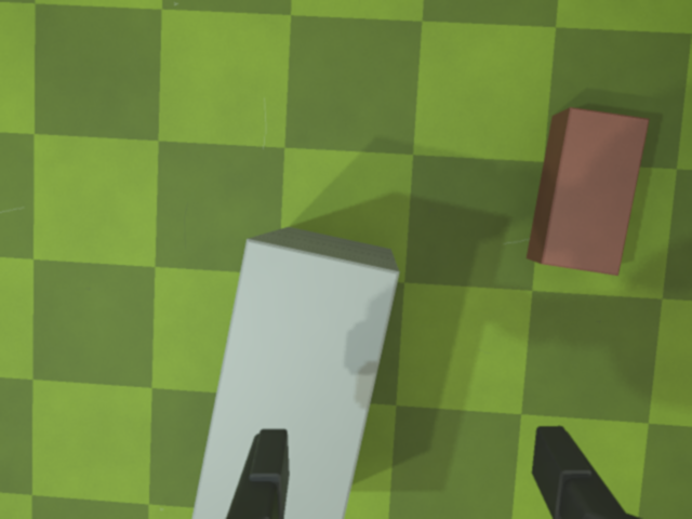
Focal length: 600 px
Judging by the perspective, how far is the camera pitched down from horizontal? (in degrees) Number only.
84
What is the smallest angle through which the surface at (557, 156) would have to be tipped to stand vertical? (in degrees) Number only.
1
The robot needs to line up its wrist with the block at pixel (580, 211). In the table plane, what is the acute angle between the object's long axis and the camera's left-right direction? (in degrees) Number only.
81
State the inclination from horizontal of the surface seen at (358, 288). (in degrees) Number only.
0
